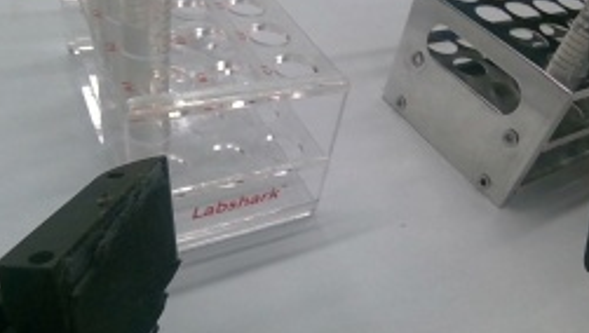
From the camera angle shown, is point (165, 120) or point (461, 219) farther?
point (461, 219)

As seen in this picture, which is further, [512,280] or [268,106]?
[512,280]

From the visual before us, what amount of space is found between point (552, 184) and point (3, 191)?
0.273 metres

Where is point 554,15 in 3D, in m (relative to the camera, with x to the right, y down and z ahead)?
(0.138, -0.080, 0.262)

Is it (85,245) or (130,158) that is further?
(130,158)

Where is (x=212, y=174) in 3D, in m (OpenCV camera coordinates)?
(-0.030, 0.003, 0.192)

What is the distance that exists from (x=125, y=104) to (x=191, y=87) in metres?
0.023

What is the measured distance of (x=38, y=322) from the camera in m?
0.065

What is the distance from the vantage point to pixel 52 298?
6.4 cm

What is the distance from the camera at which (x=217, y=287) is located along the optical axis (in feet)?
0.649

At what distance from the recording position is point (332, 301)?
20.0 centimetres

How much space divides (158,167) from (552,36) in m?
0.223

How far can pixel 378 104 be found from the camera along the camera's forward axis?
0.308 metres

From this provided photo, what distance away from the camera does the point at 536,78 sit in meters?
0.219

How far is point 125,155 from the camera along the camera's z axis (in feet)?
0.562

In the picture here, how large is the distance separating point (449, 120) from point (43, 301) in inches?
9.41

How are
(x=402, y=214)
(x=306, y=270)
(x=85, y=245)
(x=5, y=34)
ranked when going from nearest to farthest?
1. (x=85, y=245)
2. (x=306, y=270)
3. (x=402, y=214)
4. (x=5, y=34)

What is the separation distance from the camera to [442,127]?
275 millimetres

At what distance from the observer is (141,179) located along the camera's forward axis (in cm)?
8.8

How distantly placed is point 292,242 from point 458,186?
0.330ft

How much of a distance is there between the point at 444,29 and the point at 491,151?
0.241 ft

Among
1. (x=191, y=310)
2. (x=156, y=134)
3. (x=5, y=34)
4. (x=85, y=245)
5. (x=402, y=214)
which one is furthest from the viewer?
(x=5, y=34)

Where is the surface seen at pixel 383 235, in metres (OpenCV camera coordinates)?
(0.041, 0.032, 0.230)
